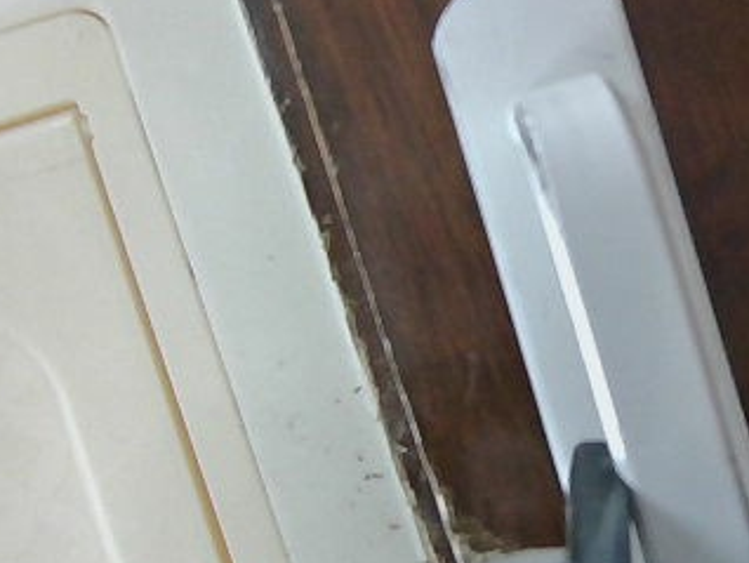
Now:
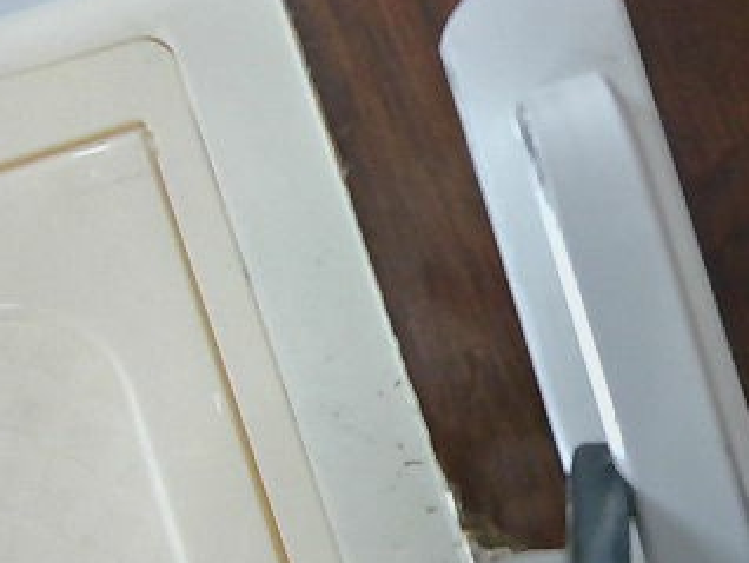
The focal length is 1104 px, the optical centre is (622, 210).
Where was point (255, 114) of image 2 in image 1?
[199, 94]
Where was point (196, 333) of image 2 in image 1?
[136, 335]
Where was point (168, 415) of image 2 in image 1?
[106, 425]
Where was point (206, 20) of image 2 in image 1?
out of view
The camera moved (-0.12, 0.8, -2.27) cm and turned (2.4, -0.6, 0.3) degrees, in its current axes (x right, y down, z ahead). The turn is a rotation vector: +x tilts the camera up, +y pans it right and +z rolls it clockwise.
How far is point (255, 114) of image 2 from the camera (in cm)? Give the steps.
Same point in image 1: (199, 94)
Lens distortion: small
Without the rotation = (199, 94) rotated by (-2.4, 0.6, -0.3) degrees = (213, 143)
Parallax in x = 213 - 255 = -42 px
Pixels from centre = 213 - 622 = -409 px
Depth = (focal length * move right - pixels from centre * move ahead) / parallax = (1104 * (-0.12) - (-409) * (-2.27)) / (-42) = (-132.48 - 928.43) / (-42) = -1060.91 / (-42) = 25.3 cm
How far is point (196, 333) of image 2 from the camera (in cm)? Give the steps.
Same point in image 1: (136, 335)
Lens distortion: small
Without the rotation = (136, 335) rotated by (-2.4, 0.6, -0.3) degrees = (148, 384)
Parallax in y = 384 - 333 = 51 px
Pixels from centre = 384 - 210 = 174 px
Depth = (focal length * move down - pixels from centre * move ahead) / parallax = (1104 * 0.8 - 174 * (-2.27)) / 51 = (883.2 - (-394.98)) / 51 = 1278.18 / 51 = 25.1 cm
